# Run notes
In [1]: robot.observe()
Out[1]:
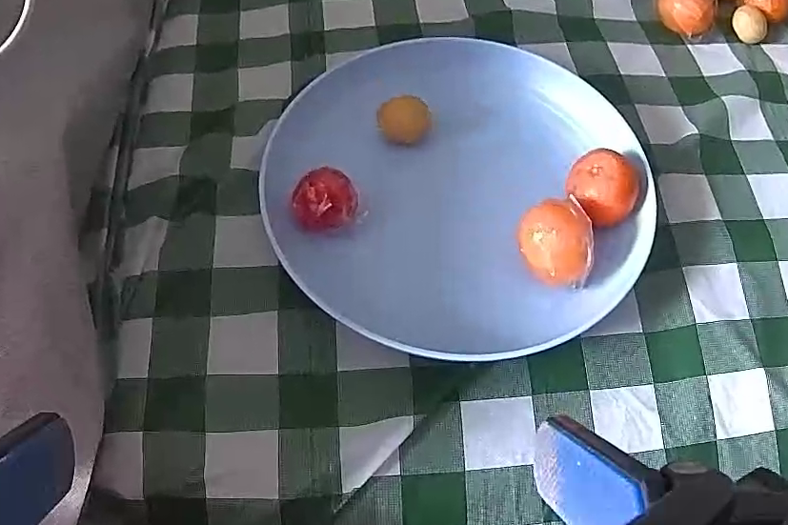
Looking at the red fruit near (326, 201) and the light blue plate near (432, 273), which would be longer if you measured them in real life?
light blue plate
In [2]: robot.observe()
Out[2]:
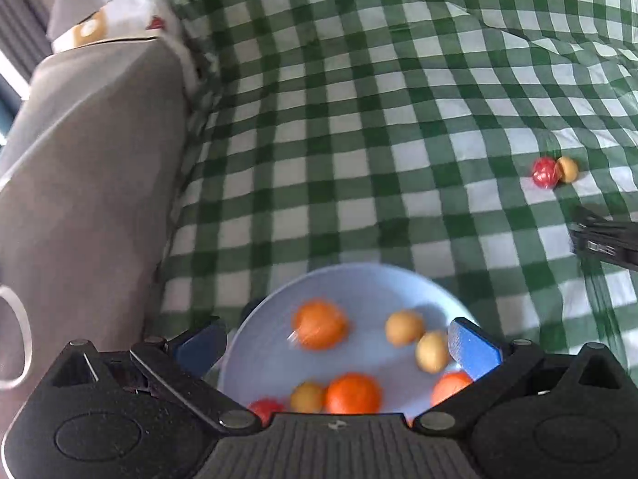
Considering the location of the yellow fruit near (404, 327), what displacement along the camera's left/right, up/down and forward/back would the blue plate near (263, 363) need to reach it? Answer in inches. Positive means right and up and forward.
[4.0, 1.2, -0.3]
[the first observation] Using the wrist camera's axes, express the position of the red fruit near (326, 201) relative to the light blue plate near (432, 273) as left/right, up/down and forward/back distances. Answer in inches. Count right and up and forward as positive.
[-2.0, 1.3, 0.0]
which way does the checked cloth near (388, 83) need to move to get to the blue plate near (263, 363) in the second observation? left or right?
left
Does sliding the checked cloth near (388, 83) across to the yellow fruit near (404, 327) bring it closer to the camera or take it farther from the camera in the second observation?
closer
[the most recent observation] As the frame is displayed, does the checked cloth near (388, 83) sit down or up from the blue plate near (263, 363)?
up
